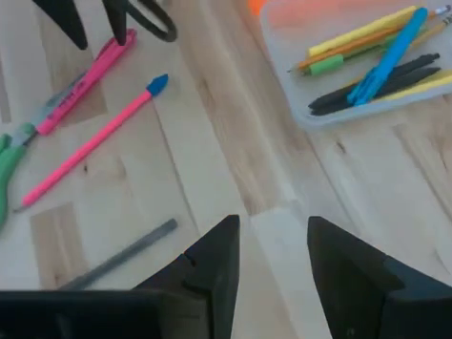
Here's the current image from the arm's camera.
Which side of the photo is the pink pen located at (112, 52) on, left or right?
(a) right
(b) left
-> b
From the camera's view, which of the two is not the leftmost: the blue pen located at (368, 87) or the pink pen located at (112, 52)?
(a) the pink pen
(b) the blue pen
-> b
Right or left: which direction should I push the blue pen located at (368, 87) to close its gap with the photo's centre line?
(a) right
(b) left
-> b
